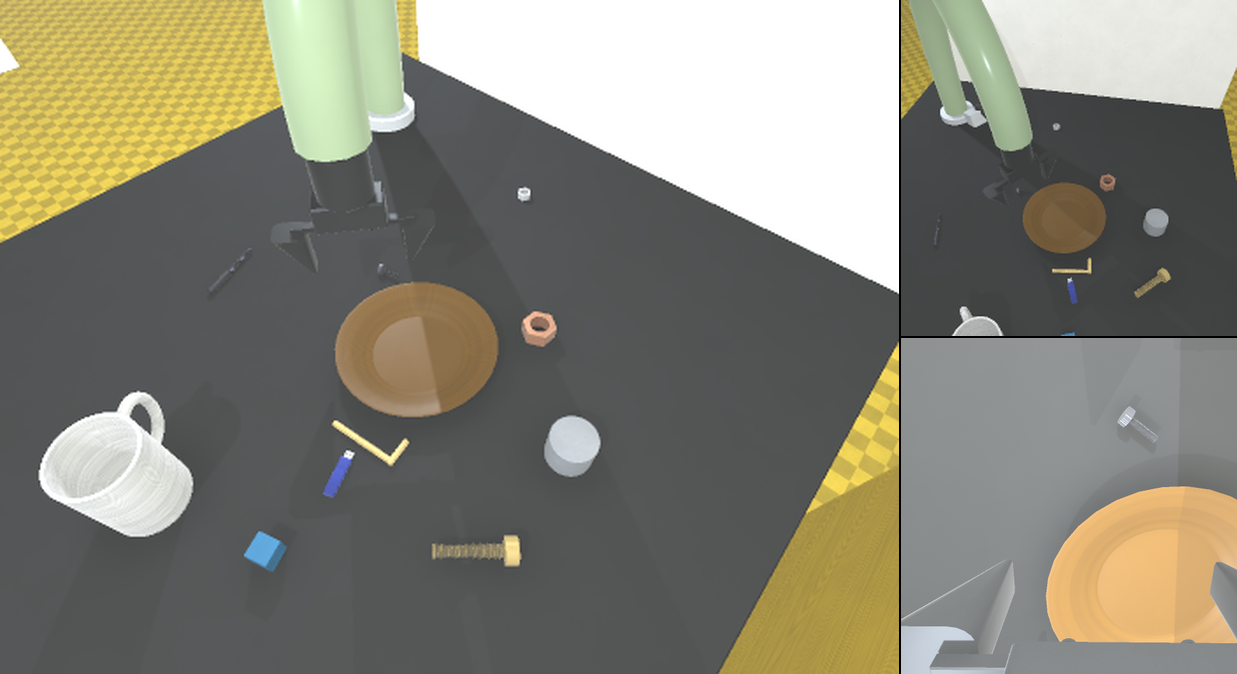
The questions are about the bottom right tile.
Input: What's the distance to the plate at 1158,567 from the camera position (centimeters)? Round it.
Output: 23 cm
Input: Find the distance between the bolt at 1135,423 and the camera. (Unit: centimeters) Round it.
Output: 19 cm
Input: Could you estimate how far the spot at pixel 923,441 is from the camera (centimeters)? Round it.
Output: 21 cm
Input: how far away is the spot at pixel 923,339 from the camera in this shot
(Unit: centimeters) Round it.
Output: 19 cm
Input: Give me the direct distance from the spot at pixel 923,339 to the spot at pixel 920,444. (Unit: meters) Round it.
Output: 0.06 m
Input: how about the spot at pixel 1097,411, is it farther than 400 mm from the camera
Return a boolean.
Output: False
